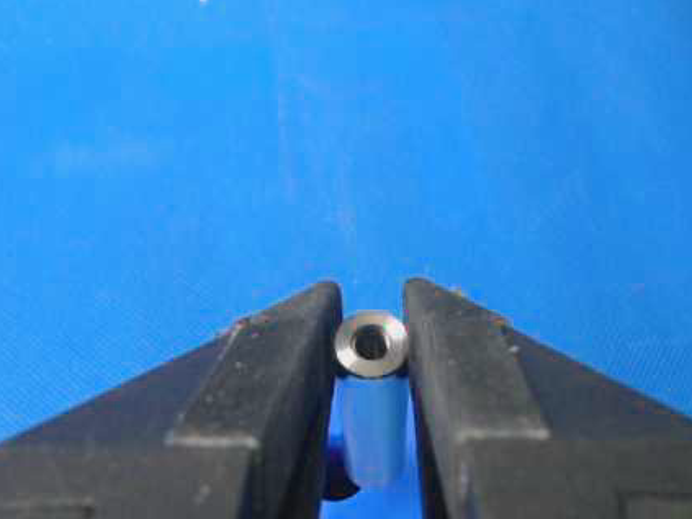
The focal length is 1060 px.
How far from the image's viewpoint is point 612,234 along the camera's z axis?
28.7 centimetres

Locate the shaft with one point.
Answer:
[370, 342]

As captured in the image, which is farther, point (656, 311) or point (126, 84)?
point (126, 84)

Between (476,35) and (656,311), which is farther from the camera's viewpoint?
(476,35)

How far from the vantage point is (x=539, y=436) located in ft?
0.312

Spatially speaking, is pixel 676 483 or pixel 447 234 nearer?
pixel 676 483

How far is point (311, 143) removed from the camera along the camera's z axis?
0.301 metres

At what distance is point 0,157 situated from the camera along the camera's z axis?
0.972ft

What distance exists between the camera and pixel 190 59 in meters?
0.317

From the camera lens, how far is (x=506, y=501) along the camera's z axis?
85 mm

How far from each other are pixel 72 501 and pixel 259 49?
249mm

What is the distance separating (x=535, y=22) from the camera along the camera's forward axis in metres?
0.329

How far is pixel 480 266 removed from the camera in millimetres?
281

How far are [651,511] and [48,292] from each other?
0.714 ft

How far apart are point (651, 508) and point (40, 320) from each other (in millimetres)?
214

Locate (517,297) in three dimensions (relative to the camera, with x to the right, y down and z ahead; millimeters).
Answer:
(45, 10, 276)

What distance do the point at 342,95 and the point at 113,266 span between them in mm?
84

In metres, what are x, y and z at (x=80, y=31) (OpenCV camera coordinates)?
(-0.079, -0.068, 0.322)
